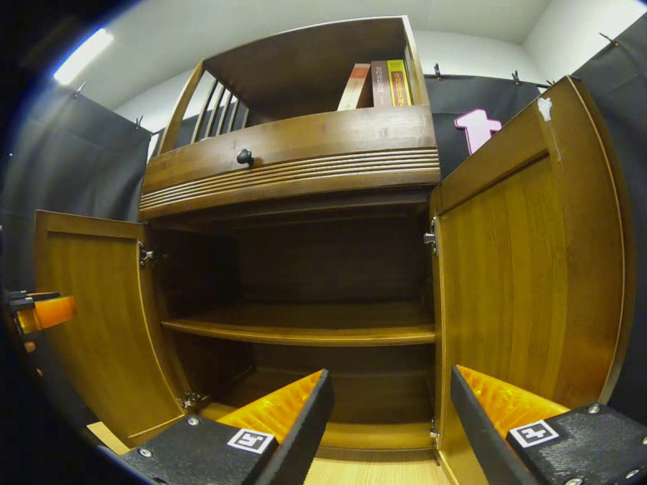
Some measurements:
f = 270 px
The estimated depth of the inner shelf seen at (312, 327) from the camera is 47.5 cm.
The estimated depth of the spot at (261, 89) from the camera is 80.8 cm.
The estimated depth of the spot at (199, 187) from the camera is 43.6 cm.
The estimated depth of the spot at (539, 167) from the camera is 10.4 cm.
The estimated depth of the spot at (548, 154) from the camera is 9.3 cm.
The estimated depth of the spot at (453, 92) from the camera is 92.3 cm.
